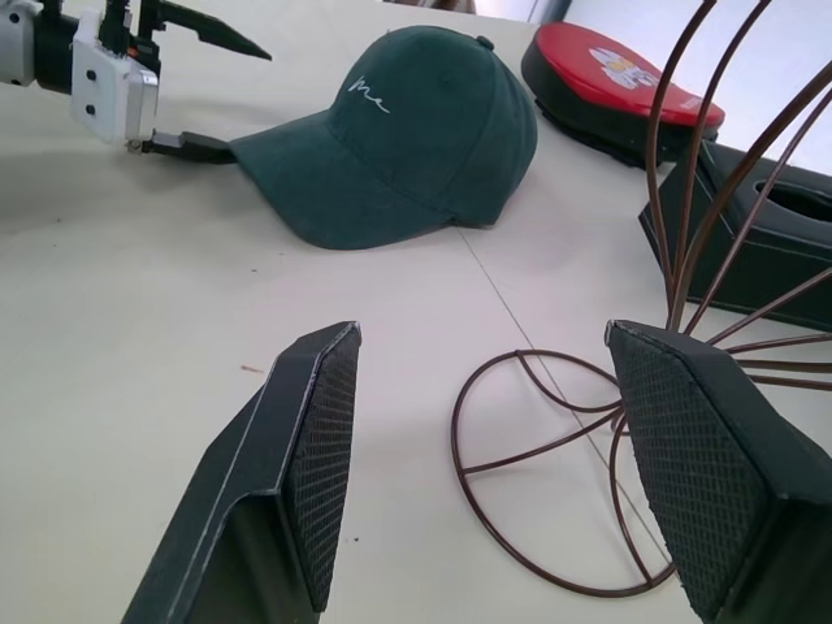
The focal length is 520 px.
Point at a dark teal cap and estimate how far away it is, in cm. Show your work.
Pixel: (423, 146)
Edge pixels: (347, 77), (449, 222)
Apparent size = sqrt((449 - 347)^2 + (222 - 77)^2) = 177 px
Real size ≈ 13.5 cm
Depth = focal length * real size / apparent size = 520 * 13.5 / 177 = 39.7 cm
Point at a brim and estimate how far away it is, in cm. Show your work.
Pixel: (328, 195)
Edge pixels: (295, 233), (358, 161)
Apparent size = sqrt((358 - 295)^2 + (233 - 161)^2) = 96 px
Real size ≈ 7.1 cm
Depth = focal length * real size / apparent size = 520 * 7.1 / 96 = 38.5 cm
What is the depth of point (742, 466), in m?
0.061
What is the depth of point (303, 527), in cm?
6.4
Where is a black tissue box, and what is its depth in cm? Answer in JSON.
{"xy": [781, 243], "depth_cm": 38.4}
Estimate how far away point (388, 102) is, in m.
0.377
